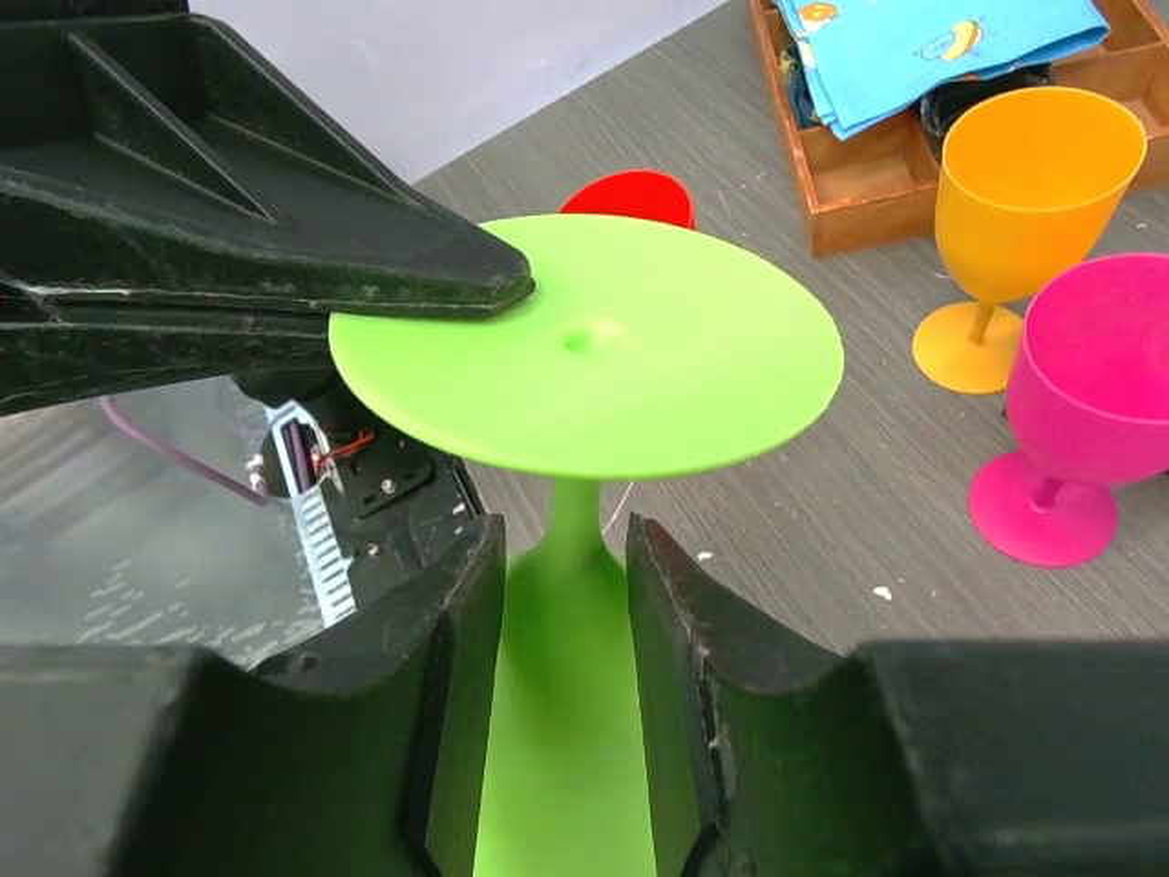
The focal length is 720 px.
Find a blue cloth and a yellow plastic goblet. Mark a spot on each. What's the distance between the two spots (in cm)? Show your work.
Blue cloth: at (874, 55), depth: about 53.9 cm
Yellow plastic goblet: at (1042, 163), depth: about 37.4 cm
Offset across the image: about 14.9 cm
Depth offset = 53.9 - 37.4 = 16.5 cm
Total distance = sqrt(offset across the image^2 + depth offset^2) = sqrt(14.9^2 + 16.5^2) = 22.2 cm
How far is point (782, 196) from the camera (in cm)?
58.7
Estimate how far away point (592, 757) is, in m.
0.14
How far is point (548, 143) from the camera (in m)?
0.71
